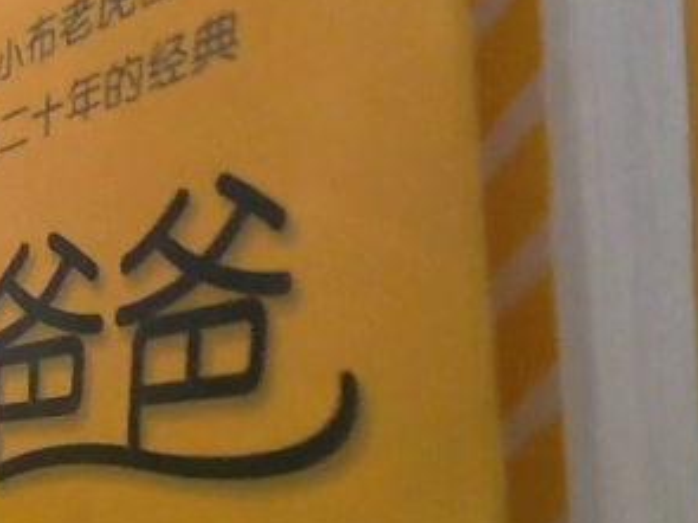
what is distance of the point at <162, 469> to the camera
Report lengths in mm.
approx. 65 mm

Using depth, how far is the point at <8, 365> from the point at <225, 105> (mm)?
approx. 29 mm

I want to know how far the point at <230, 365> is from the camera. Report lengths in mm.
approx. 62 mm

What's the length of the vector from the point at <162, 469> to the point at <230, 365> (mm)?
approx. 10 mm

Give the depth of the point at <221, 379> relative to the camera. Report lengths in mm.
approx. 62 mm

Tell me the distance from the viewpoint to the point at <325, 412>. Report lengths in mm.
approx. 58 mm

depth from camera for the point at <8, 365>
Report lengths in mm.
approx. 73 mm

